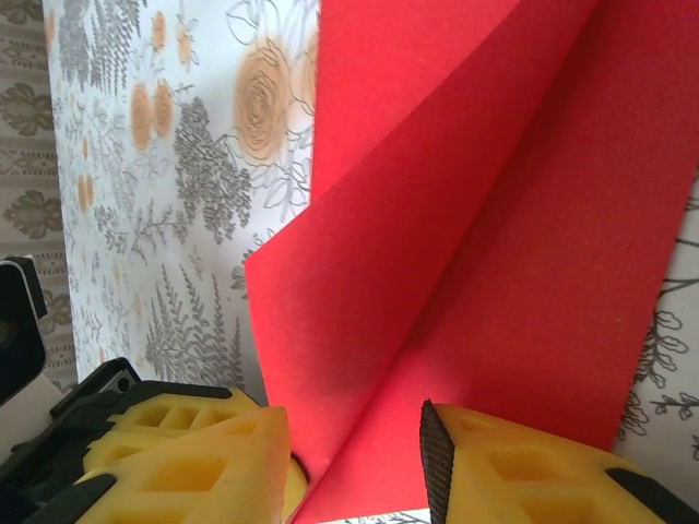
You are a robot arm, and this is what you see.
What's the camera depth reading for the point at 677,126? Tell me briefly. It's roughly 6.4 cm from the lens.
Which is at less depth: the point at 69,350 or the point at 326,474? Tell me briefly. The nearer one is the point at 326,474.
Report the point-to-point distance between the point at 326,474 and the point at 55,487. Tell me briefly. About 7.8 cm.
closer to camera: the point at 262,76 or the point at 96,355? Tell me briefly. Going with the point at 262,76.
